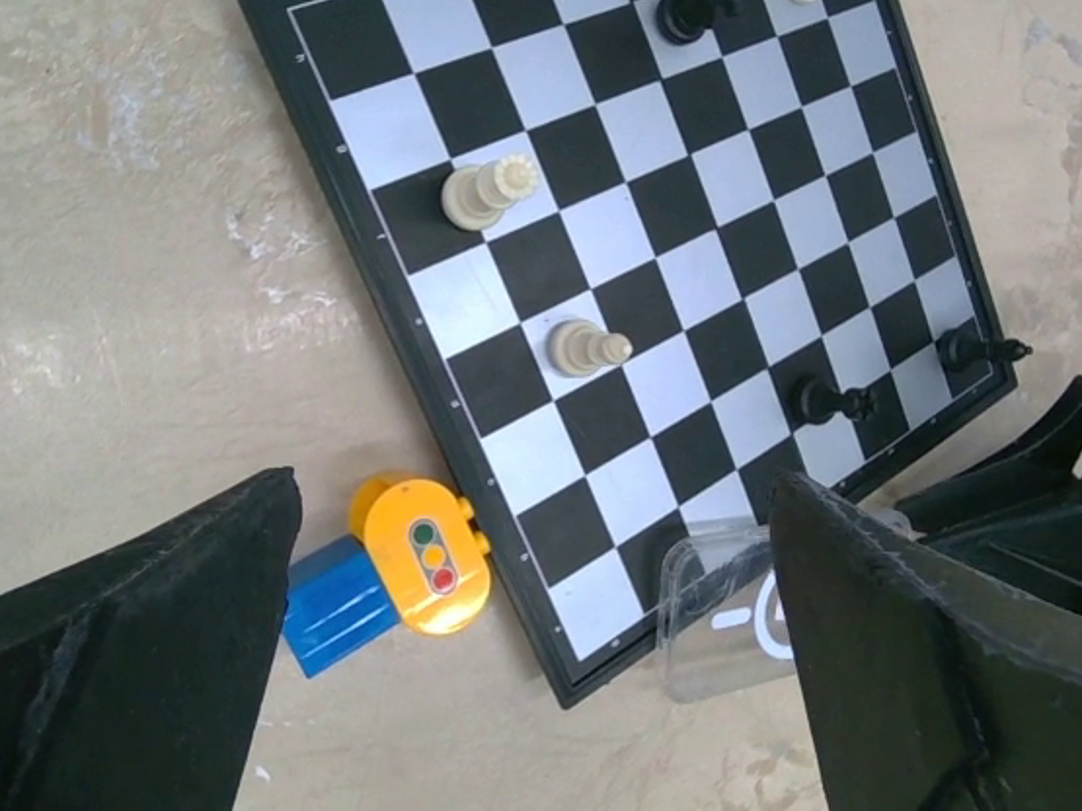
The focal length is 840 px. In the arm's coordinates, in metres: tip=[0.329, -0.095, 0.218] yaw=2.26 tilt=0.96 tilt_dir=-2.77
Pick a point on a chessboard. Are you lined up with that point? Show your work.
Chessboard: pixel (617, 168)
Spot straight below the gripper: (338, 433)
Offset right in the picture ≈ 0.110 m
Offset up in the picture ≈ 0.115 m
Picture right, in the arm's axes = (cos(yaw), sin(yaw)) = (cos(2.26), sin(2.26)) = (-0.636, 0.772)
Picture up, in the arm's axes = (-sin(yaw), cos(yaw)) = (-0.772, -0.636)
Move = offset right * picture right + offset up * picture up = 0.110 * (-0.636, 0.772) + 0.115 * (-0.772, -0.636) = (-0.159, 0.012) m
Target = tip + move = (0.329, -0.095) + (-0.159, 0.012) = (0.170, -0.083) m
Length of the move = sqrt((-0.159)^2 + 0.012^2) = 0.159 m
Lined up (within 0.02 m)? 0.159 >= 0.02, so no
